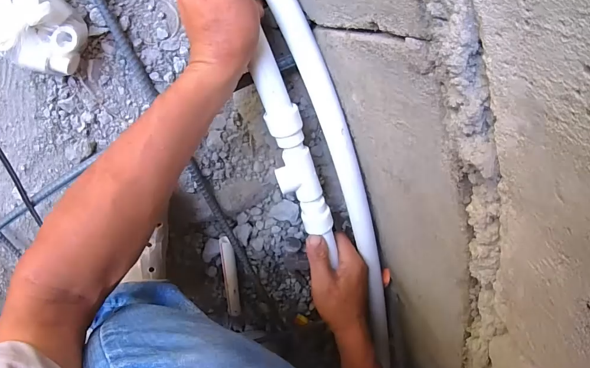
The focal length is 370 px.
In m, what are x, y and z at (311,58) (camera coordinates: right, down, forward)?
(0.019, -0.117, 0.325)

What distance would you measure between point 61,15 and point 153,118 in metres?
0.17

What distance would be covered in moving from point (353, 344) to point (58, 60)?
45.2 cm

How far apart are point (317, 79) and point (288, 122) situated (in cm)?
5.1

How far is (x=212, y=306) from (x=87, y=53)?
17.36 inches

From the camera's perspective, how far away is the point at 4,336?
15.8 centimetres

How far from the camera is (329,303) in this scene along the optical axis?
39.8 cm

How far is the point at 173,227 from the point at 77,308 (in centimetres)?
28.6

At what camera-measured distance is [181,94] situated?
26.1 centimetres

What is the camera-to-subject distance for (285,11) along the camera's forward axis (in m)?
0.30

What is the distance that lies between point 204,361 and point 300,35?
0.907 feet

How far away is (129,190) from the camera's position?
24.3cm

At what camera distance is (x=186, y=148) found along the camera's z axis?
0.28 meters

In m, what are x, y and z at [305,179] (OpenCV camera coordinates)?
(0.011, -0.004, 0.378)

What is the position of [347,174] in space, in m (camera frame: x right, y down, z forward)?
(0.057, -0.011, 0.396)

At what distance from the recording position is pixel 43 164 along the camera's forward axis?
1.217 feet

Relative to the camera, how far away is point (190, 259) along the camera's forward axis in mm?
530

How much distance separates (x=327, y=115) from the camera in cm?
35.8
